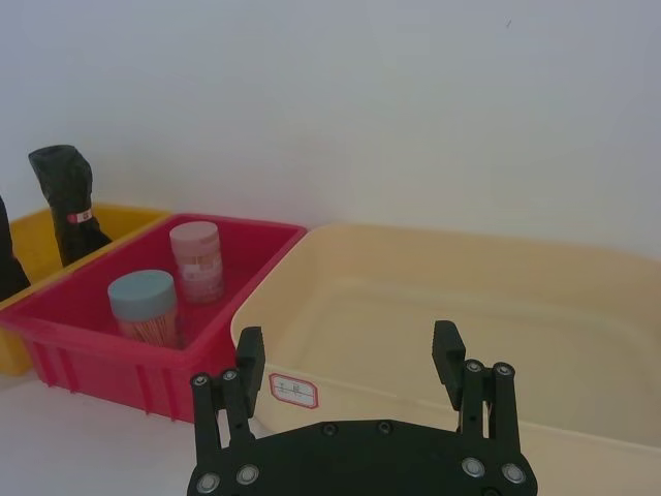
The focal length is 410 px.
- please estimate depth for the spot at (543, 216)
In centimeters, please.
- The spot at (543, 216) sits about 41.0 centimeters away.
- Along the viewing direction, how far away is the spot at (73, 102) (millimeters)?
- 496 millimeters from the camera.
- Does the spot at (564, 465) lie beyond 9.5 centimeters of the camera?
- yes
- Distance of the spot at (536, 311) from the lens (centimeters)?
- The spot at (536, 311) sits about 42.3 centimeters away.
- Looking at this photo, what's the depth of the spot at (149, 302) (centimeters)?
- I'd say 30.8 centimeters.
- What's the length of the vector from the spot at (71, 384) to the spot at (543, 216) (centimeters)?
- Just about 45.6 centimeters.
